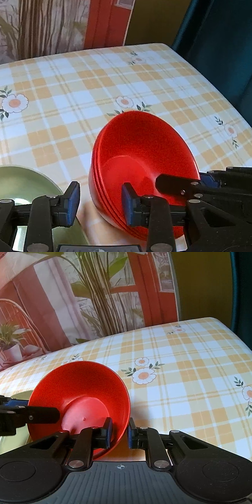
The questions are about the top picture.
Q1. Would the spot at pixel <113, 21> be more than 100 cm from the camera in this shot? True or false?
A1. false

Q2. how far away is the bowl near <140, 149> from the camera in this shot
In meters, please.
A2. 0.215 m

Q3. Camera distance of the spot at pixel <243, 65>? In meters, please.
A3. 0.380 m

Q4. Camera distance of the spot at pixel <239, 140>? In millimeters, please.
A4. 341 mm

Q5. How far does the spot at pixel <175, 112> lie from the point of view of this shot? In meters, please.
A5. 0.337 m

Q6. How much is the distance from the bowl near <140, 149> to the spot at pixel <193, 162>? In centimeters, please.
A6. 5.6 cm

